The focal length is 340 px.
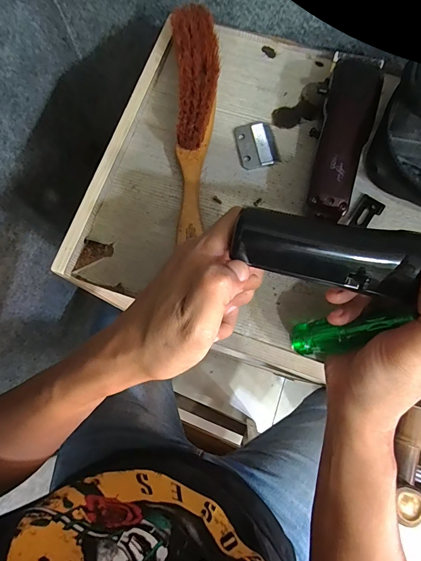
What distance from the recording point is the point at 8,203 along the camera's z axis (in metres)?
0.537

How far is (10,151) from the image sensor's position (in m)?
0.517

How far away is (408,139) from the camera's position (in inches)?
11.78

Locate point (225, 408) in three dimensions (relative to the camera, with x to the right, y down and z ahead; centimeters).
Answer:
(4.9, 42.2, 112.9)

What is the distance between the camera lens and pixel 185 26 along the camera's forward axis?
0.323 meters

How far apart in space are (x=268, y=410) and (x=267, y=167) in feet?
3.189

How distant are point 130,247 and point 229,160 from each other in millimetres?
126

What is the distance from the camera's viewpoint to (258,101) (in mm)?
343

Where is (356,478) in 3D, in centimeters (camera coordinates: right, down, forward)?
(10.8, 14.7, 25.3)

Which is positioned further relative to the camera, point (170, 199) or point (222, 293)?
point (170, 199)

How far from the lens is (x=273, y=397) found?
3.720ft

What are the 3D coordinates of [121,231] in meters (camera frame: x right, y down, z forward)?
(-0.083, -0.045, 0.318)

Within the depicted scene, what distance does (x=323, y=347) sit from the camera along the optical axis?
10.15 inches

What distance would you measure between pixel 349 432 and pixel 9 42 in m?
0.605

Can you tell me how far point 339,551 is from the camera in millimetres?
282

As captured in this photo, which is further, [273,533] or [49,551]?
[273,533]

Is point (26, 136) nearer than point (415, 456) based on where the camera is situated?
Yes

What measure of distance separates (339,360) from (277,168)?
0.603ft

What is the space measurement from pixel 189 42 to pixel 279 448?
59.7 centimetres

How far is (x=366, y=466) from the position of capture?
24.3cm

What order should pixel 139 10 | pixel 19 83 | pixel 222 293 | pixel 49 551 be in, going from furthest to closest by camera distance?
pixel 19 83 → pixel 139 10 → pixel 49 551 → pixel 222 293

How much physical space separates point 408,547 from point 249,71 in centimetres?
143.9

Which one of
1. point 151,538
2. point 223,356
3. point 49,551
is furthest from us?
point 223,356
